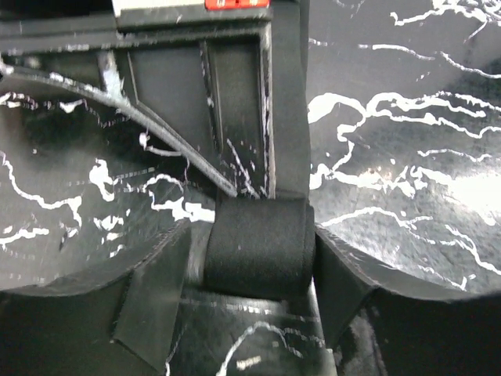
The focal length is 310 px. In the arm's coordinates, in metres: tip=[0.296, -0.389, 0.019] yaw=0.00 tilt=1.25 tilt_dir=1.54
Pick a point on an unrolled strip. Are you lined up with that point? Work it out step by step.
Unrolled strip: at (286, 103)
Where the gripper would land if lowered straight down: (247, 230)
Gap right in the picture: about 0.021 m
Gap up in the picture: about 0.078 m
Picture right, in the arm's axes = (cos(yaw), sin(yaw)) = (cos(0.00), sin(0.00)) = (1.000, 0.000)
Picture up, in the arm's axes = (-sin(yaw), cos(yaw)) = (0.000, 1.000)
Move = gap right * picture right + gap up * picture up = 0.021 * (1.000, 0.000) + 0.078 * (0.000, 1.000) = (0.021, 0.078) m
New position = tip + move = (0.296, -0.389) + (0.021, 0.078) = (0.317, -0.311) m
Distance to move = sqrt(0.021^2 + 0.078^2) = 0.081 m
Lined up (within 0.02 m)? 0.081 >= 0.02, so no
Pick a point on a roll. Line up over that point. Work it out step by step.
Roll: at (258, 247)
Where the gripper would land if lowered straight down: (247, 230)
Gap right in the picture: about 0.003 m
Gap up in the picture: about -0.012 m
Picture right, in the arm's axes = (cos(yaw), sin(yaw)) = (cos(0.00), sin(0.00)) = (1.000, 0.000)
Picture up, in the arm's axes = (-sin(yaw), cos(yaw)) = (0.000, 1.000)
Move = gap right * picture right + gap up * picture up = 0.003 * (1.000, 0.000) + (-0.012) * (0.000, 1.000) = (0.003, -0.012) m
New position = tip + move = (0.296, -0.389) + (0.003, -0.012) = (0.299, -0.401) m
Distance to move = sqrt(0.003^2 + (-0.012)^2) = 0.012 m
Lined up before moving (within 0.02 m)? 0.012 < 0.02, so yes
